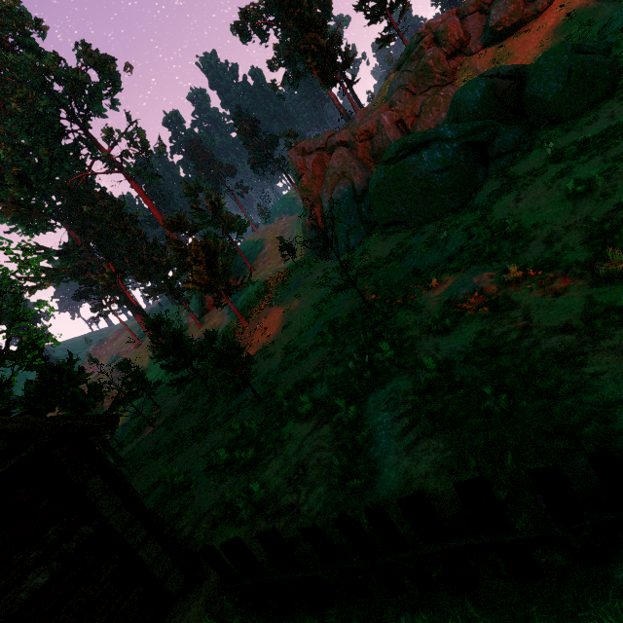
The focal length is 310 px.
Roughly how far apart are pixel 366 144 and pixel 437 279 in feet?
74.8

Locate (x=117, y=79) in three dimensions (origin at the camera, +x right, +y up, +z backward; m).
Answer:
(-29.59, 35.38, -47.47)

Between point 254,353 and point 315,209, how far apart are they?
16488 millimetres

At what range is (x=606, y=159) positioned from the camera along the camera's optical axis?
10.1 meters

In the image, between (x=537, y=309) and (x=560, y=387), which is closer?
(x=560, y=387)

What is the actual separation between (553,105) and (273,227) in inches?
2005

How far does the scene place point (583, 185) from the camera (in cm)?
965

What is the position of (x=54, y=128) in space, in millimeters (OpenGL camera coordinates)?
(-39010, 27907, -47375)

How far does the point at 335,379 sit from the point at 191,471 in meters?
5.88

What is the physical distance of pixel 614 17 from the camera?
18.8m

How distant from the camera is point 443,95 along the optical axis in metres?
25.9

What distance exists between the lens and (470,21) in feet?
82.1

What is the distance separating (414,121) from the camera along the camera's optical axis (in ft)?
90.7

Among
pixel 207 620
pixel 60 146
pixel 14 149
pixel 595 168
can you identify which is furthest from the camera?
pixel 60 146

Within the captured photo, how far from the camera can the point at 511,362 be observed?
5.90m

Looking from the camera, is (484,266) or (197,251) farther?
(197,251)

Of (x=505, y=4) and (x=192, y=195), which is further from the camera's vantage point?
(x=192, y=195)

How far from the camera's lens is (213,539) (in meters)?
6.53

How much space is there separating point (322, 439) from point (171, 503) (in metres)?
5.46

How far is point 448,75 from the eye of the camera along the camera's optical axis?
26031 millimetres

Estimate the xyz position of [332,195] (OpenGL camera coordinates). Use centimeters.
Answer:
(186, 1035, -2772)

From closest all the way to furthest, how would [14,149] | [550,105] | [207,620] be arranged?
1. [207,620]
2. [550,105]
3. [14,149]

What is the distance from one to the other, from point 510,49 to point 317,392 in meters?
29.8
